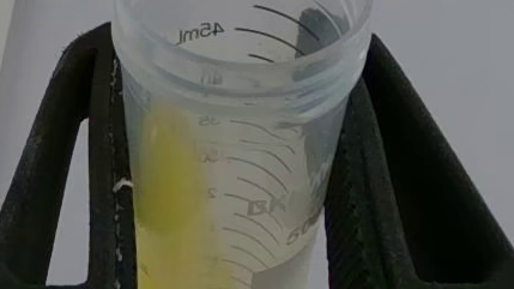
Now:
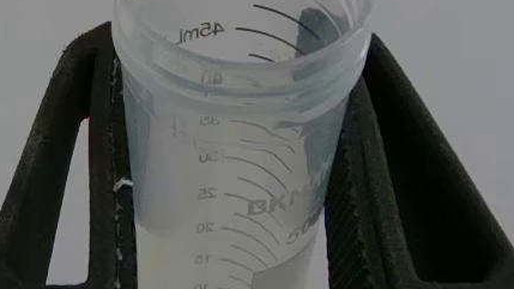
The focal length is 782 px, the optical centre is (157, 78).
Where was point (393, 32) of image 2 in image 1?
out of view
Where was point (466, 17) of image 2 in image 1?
out of view
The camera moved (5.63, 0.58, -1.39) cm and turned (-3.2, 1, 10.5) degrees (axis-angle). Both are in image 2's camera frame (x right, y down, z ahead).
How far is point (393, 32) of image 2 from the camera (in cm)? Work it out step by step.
Same point in image 1: out of view, so can't triangulate
Depth by eye ≈ 36.0 cm
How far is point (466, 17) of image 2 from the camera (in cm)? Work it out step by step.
Same point in image 1: out of view, so can't triangulate
Depth by eye ≈ 35.2 cm
